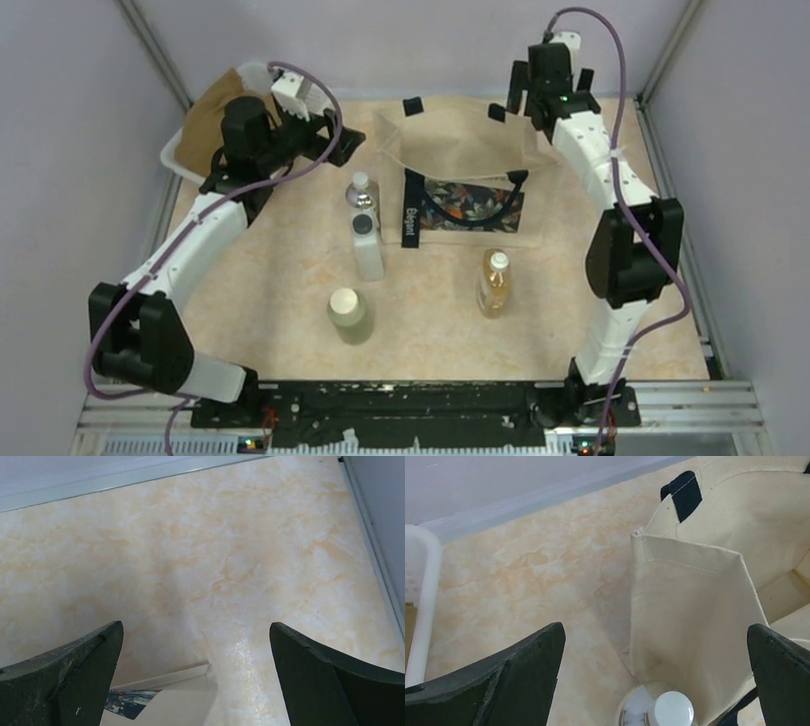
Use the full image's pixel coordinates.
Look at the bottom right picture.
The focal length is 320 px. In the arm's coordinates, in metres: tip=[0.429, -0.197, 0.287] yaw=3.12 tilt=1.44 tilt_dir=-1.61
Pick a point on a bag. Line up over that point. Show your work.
Bag: at (715, 568)
Where the gripper would land: (630, 704)
Gap right in the picture ≈ 0.047 m
Gap up in the picture ≈ 0.068 m
Picture right, in the arm's axes = (cos(yaw), sin(yaw)) = (cos(3.12), sin(3.12)) = (-1.000, 0.022)
Picture up, in the arm's axes = (-sin(yaw), cos(yaw)) = (-0.022, -1.000)
Move = gap right * picture right + gap up * picture up = 0.047 * (-1.000, 0.022) + 0.068 * (-0.022, -1.000) = (-0.048, -0.067) m
Goal = tip + move = (0.429, -0.197) + (-0.048, -0.067) = (0.381, -0.264) m
Distance to move = sqrt((-0.048)^2 + (-0.067)^2) = 0.082 m
Already lined up (within 0.02 m)? 0.082 >= 0.02, so no
